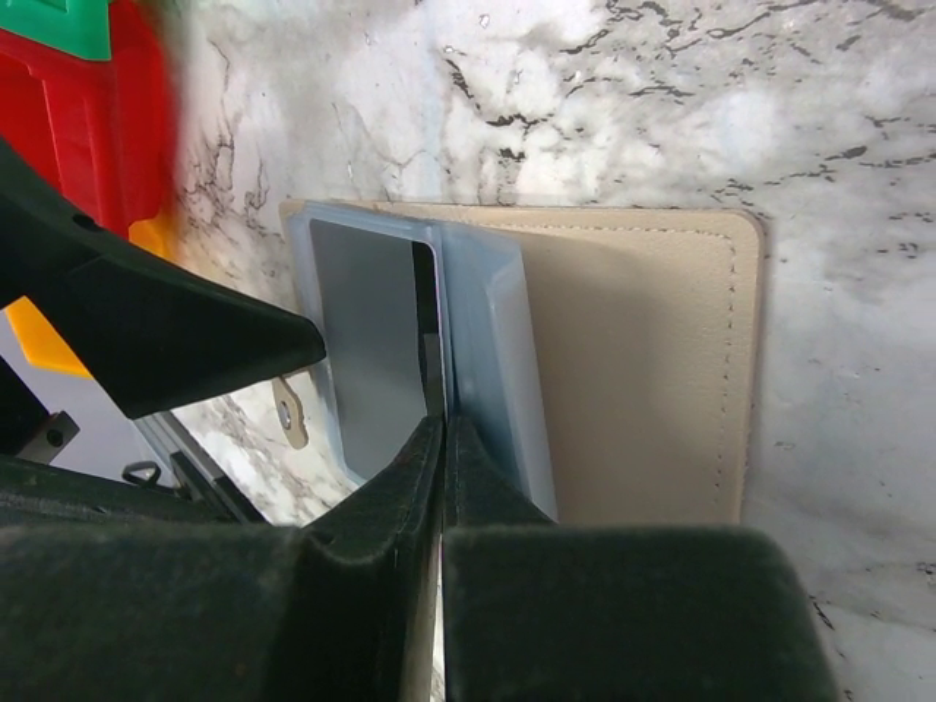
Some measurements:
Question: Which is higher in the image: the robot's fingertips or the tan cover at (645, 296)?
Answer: The tan cover at (645, 296).

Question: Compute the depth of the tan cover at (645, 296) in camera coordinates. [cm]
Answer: Roughly 10.2 centimetres.

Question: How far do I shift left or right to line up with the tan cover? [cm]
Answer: Right by 3.7 centimetres.

